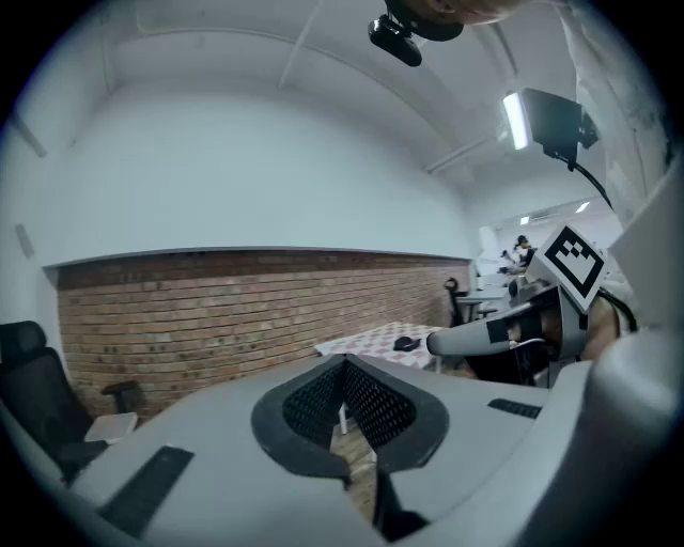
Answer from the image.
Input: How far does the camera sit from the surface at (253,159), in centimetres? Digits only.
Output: 83.6
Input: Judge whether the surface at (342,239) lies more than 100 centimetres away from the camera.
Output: Yes
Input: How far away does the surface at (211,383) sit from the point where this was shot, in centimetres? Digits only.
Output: 66.3
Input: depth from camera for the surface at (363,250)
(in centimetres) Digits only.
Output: 138.4
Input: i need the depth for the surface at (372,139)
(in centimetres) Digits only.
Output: 177.6
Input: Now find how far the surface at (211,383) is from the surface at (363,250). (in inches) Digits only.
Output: 56.8
